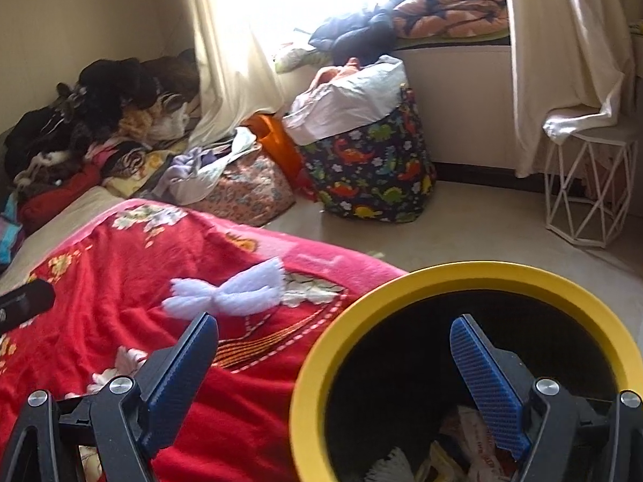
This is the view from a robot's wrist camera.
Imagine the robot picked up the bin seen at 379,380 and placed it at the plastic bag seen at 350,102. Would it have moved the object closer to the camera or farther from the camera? farther
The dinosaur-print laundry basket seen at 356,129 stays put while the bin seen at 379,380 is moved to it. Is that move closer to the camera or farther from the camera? farther
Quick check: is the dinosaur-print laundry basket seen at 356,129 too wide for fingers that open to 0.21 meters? yes
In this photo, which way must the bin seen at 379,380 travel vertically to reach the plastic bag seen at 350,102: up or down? up
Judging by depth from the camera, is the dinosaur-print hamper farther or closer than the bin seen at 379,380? farther
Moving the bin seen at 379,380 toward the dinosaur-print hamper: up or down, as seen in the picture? up
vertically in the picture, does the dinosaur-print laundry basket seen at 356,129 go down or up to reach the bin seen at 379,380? down
